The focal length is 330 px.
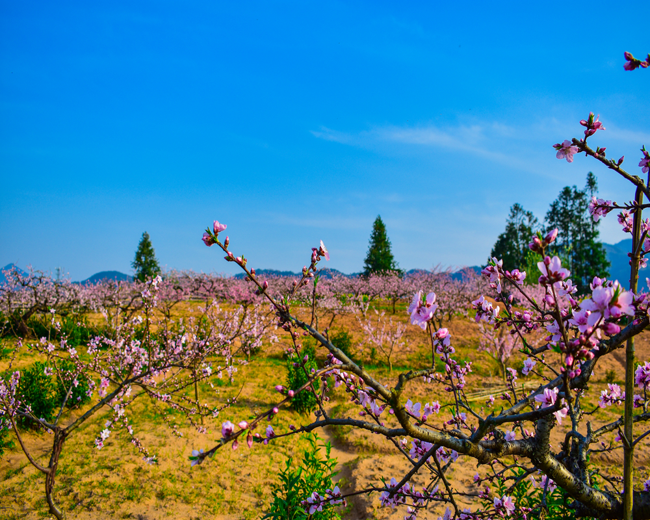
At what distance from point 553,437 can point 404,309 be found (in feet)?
49.5

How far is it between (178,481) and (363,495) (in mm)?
2717

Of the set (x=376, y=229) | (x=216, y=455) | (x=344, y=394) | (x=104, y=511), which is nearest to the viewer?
(x=104, y=511)

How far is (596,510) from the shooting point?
1.91 m

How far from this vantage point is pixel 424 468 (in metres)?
5.27

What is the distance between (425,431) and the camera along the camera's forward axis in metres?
1.42

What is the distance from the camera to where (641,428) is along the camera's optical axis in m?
7.03

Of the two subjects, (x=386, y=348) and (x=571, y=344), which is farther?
(x=386, y=348)

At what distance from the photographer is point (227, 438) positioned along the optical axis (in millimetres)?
1110

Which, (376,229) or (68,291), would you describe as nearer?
(68,291)

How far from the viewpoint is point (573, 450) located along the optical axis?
219 cm

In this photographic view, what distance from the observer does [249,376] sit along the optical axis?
9.66m

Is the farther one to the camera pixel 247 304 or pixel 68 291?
pixel 68 291

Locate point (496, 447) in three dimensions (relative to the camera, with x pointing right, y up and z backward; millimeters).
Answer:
(829, -908, -1606)

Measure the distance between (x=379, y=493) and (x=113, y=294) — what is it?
46.9 ft

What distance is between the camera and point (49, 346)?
178 inches

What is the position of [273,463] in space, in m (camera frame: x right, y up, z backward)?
(-0.86, -3.39, -5.52)

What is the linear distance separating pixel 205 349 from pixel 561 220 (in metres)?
48.8

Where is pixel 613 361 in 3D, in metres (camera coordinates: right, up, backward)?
(10.53, -3.71, -12.09)

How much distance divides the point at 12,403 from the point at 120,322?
7.42 meters

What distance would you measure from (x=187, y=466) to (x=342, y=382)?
4.61 m

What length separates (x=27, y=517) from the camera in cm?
405

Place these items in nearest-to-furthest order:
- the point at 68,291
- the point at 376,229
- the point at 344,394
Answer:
the point at 344,394 < the point at 68,291 < the point at 376,229
